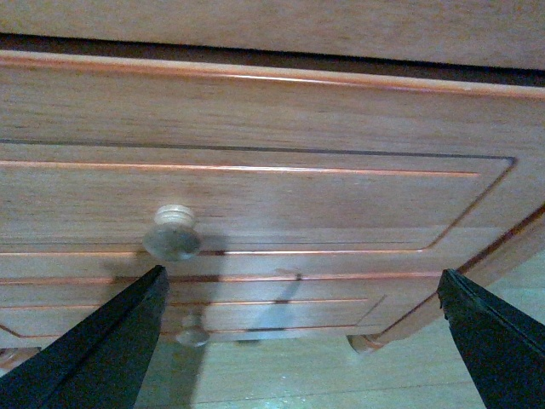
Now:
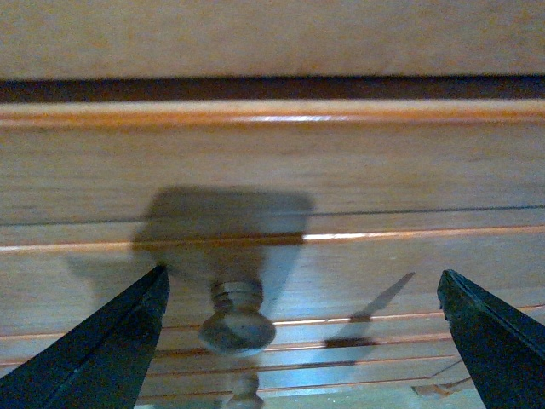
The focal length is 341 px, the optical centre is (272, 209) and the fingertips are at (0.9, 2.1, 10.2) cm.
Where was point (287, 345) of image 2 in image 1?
[222, 276]
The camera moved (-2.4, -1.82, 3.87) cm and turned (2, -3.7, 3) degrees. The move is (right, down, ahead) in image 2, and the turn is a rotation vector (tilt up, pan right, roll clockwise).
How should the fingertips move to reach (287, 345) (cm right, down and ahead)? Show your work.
Same point in image 1: (222, 276)
Lens distortion: small
With the camera's turn undone = (222, 276) rotated by (-2, 3.7, -3) degrees = (248, 290)
Parallax in y = 290 - 345 = -55 px
Pixels from centre = 290 - 209 = 81 px
Depth = (focal length * move down - pixels from centre * move ahead) / parallax = (341 * (-1.82) - 81 * 3.87) / (-55) = (-620.62 - 313.47) / (-55) = -934.09 / (-55) = 17.0 cm
Right of the camera = (x - centre x) * depth / focal length = (287 - 272) * 17.0 / 341 = 0.7 cm
Down from the camera = (y - centre y) * depth / focal length = (345 - 209) * 17.0 / 341 = 6.8 cm
From the fingertips = (right, down, depth) - fingertips = (0.7, 6.8, 17.0) - (0.9, 2.1, 10.2) = (-0.2, 4.7, 6.8) cm
If I closed now, would that point be between the fingertips? no
